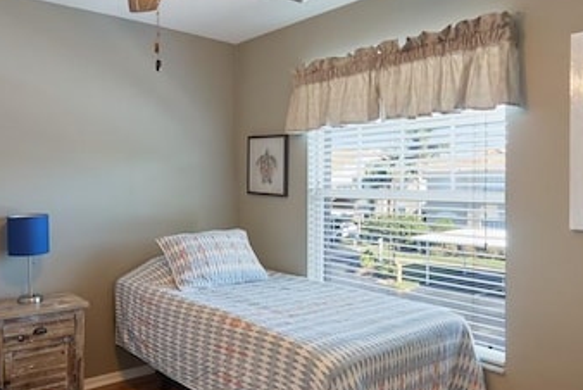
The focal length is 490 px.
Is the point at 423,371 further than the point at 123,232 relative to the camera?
No

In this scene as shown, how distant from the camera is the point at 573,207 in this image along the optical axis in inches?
85.7

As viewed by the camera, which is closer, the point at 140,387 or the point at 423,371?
the point at 423,371

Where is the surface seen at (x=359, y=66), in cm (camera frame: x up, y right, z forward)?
(79, 41, 299)

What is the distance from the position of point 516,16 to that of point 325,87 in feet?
3.97

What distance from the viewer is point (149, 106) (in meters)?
3.49

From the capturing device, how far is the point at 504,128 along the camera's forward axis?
8.06 feet

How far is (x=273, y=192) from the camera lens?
3693 mm

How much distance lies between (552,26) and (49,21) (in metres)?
2.84

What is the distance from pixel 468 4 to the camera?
2530 millimetres

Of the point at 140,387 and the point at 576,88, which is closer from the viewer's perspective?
the point at 576,88

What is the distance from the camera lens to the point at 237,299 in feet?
9.12

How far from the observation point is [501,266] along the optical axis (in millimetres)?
2499

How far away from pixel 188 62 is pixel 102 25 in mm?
691

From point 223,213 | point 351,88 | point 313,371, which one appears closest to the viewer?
point 313,371

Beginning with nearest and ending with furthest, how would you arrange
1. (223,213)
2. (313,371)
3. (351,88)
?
(313,371) < (351,88) < (223,213)

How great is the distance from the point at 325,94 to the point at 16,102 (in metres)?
1.93

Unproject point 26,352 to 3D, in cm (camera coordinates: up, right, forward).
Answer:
(-86, -146, 267)

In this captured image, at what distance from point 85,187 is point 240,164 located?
4.13 ft

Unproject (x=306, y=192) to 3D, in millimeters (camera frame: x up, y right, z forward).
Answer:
(23, 94, 3494)

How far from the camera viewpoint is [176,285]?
3.03 m

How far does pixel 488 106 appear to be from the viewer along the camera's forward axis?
7.66 ft

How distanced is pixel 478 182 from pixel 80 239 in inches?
96.9
